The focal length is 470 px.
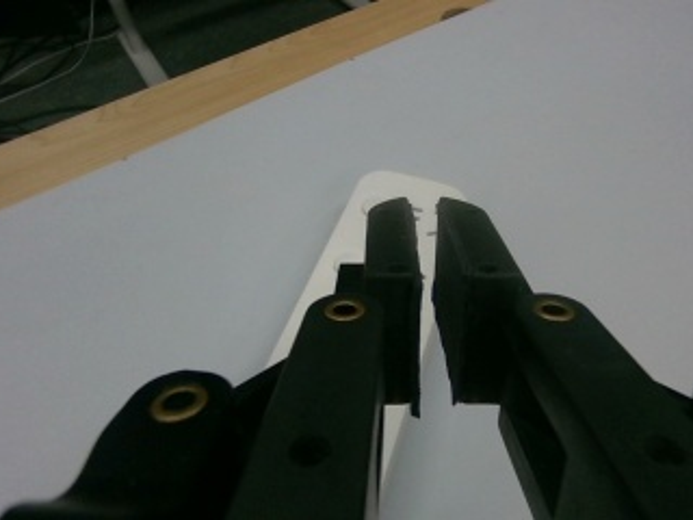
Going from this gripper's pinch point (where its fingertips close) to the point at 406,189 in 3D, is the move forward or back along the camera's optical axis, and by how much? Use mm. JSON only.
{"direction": "forward", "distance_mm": 168}

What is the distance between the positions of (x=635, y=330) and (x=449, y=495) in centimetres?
13.9

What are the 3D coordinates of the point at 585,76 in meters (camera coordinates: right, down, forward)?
(0.204, -0.156, 0.382)

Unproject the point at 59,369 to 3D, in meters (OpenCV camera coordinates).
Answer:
(-0.152, 0.058, 0.265)

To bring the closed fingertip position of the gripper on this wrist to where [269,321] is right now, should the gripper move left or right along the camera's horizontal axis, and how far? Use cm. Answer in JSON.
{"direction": "left", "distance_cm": 5.7}

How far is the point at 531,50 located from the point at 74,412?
1.423 ft

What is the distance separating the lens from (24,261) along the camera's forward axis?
0.310 metres

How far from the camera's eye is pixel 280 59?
0.448 m

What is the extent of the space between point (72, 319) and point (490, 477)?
0.795 feet

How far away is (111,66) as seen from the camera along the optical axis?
68.22 inches

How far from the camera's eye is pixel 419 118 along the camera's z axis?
0.366 metres

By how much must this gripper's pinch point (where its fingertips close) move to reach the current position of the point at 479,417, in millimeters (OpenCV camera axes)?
(52, 83, 124)

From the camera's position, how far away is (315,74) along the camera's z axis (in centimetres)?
40.5

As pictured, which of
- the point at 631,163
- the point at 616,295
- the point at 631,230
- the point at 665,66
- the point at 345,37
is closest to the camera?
the point at 616,295

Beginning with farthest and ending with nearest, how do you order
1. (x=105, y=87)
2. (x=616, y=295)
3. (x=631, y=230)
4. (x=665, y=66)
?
(x=105, y=87) → (x=665, y=66) → (x=631, y=230) → (x=616, y=295)

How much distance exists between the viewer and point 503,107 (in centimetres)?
36.7

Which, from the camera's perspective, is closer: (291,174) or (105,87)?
(291,174)

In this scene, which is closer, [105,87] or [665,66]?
[665,66]

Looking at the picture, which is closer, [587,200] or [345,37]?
[587,200]

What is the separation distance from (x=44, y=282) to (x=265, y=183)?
0.146 metres

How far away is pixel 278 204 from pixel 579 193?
20.5 cm

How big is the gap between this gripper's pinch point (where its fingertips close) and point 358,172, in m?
0.236

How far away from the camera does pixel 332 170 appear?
33.7 centimetres

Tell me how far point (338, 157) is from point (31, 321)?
8.45 inches

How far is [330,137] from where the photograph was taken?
358mm

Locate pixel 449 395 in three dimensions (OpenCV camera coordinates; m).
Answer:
(0.053, 0.070, 0.238)

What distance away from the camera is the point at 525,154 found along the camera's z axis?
1.099 feet
